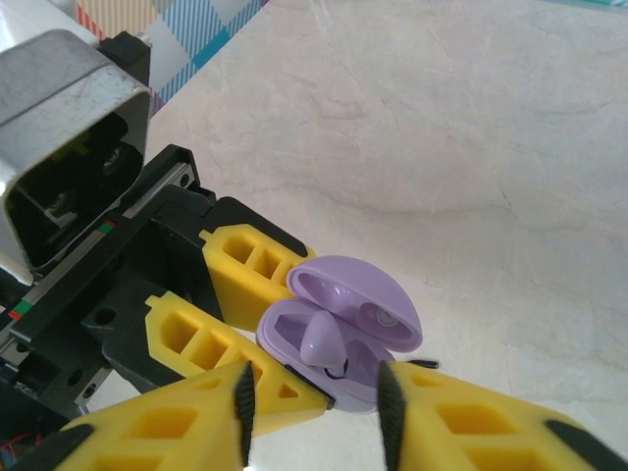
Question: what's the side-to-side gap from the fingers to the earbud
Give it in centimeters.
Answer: 0.3 cm right

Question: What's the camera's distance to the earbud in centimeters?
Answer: around 12.1 cm

